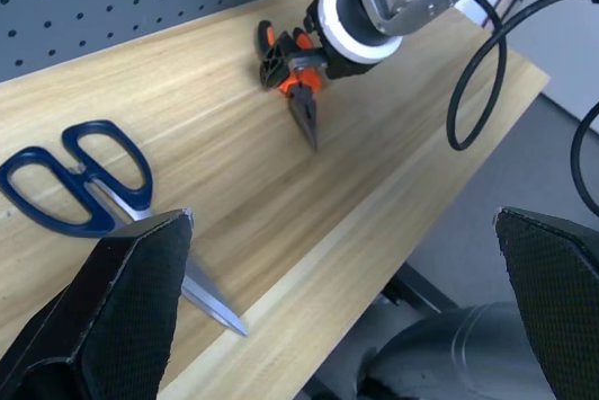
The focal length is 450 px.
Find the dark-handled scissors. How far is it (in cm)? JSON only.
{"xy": [87, 180], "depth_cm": 28.1}
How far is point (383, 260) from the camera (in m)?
0.312
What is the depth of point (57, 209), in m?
0.266
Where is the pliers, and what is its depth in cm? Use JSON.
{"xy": [293, 60], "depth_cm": 35.0}
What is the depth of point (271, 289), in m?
0.276
